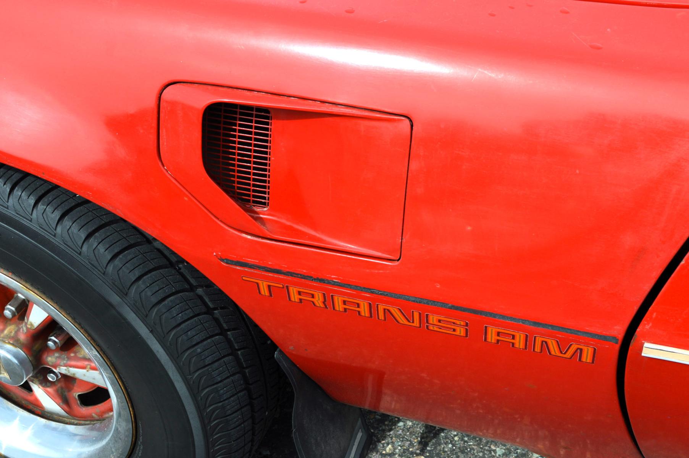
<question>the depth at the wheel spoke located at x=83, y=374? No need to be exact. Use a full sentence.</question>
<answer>The wheel spoke located at x=83, y=374 has a depth from the camera of 1.95 meters.</answer>
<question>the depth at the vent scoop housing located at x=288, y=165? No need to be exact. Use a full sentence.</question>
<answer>The vent scoop housing located at x=288, y=165 has a depth from the camera of 1.48 meters.</answer>
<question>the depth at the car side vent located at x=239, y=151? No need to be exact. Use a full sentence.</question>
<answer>The car side vent located at x=239, y=151 has a depth from the camera of 1.51 meters.</answer>
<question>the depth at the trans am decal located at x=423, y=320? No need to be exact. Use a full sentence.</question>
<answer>The trans am decal located at x=423, y=320 has a depth from the camera of 1.55 meters.</answer>
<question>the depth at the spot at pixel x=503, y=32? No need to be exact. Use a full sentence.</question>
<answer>The spot at pixel x=503, y=32 has a depth from the camera of 1.43 meters.</answer>
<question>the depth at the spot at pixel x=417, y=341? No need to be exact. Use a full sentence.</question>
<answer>The spot at pixel x=417, y=341 has a depth from the camera of 1.59 meters.</answer>
